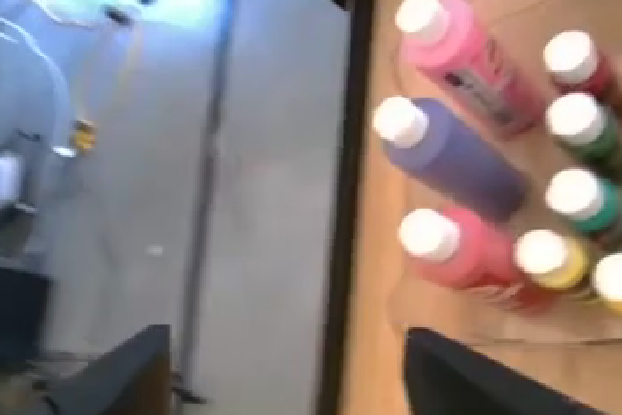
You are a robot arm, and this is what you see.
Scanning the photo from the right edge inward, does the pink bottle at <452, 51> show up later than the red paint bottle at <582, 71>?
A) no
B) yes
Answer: B)
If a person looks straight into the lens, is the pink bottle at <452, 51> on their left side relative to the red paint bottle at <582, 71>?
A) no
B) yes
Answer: A)
